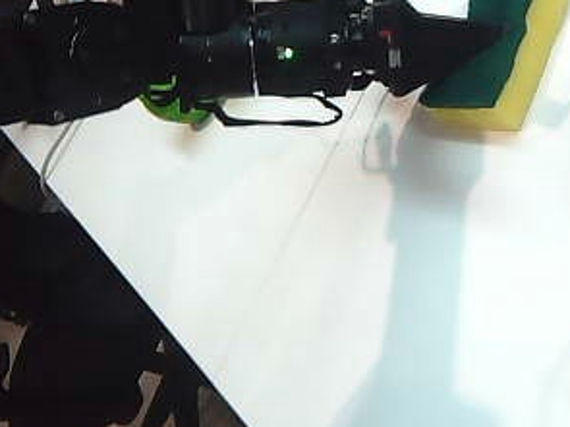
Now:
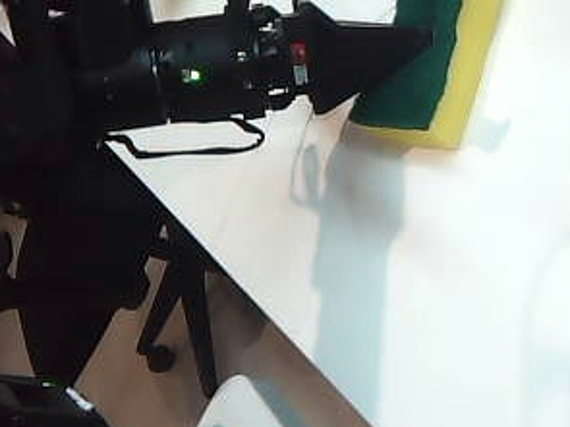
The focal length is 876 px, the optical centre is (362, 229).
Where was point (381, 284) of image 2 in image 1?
out of view
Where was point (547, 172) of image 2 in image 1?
[543, 328]
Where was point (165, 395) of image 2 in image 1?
out of view
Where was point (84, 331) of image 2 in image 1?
out of view
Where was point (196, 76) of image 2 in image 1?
moved
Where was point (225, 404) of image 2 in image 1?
out of view
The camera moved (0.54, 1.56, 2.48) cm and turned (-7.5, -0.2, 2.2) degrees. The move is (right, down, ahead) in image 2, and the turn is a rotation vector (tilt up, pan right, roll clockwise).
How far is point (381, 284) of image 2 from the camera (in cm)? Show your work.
Same point in image 1: out of view, so can't triangulate
Depth by eye ≈ 49.6 cm
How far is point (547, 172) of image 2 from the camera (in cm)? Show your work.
Same point in image 1: (543, 328)
Lens distortion: small
With the camera's turn undone = (543, 328) rotated by (7.5, 0.2, -2.2) degrees = (547, 206)
Shift in y = 206 − 172 = 34 px
Pixels from centre = 206 − 229 = -23 px
Depth = (focal length × move down − pixels from centre × move ahead) ÷ shift = (876 × 1.56 − (-23) × 2.48) ÷ 34 = (1366.56 − (-57.04)) ÷ 34 = 1423.6 ÷ 34 = 41.9 cm
